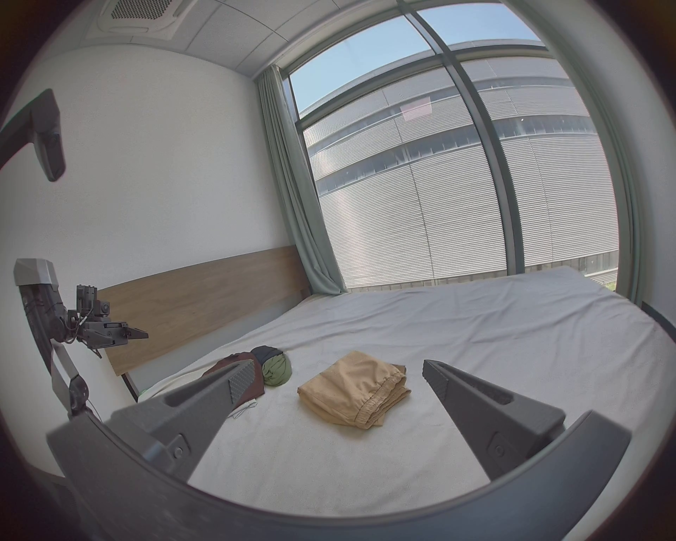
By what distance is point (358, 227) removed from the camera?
1.425 metres

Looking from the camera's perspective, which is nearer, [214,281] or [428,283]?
[214,281]

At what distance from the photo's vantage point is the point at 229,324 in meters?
0.988

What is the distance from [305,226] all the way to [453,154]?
1.249 metres

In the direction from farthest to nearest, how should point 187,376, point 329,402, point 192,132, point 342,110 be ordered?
point 342,110
point 192,132
point 187,376
point 329,402

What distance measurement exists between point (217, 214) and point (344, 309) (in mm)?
1053

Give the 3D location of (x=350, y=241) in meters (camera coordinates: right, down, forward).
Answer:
(0.106, -0.241, 1.479)

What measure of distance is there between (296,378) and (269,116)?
2.121 meters

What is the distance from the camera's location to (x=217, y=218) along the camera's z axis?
41.96 inches

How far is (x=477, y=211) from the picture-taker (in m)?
1.023

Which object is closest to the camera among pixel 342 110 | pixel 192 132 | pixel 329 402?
pixel 329 402

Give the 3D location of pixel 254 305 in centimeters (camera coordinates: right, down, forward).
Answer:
(-56.4, 23.4, 117.3)

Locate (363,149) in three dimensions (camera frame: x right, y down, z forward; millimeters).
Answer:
(210, -968, 1288)

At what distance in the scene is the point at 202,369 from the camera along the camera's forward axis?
65.4cm

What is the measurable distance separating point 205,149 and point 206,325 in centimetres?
121.1

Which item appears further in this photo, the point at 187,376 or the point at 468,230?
the point at 468,230

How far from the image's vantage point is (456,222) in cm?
110.5

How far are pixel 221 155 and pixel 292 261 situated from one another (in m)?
1.035

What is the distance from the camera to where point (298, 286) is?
5.098 ft

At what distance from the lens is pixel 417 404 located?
344 mm

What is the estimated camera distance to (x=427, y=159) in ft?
3.605

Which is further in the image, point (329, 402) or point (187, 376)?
point (187, 376)

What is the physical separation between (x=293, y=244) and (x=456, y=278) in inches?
53.32
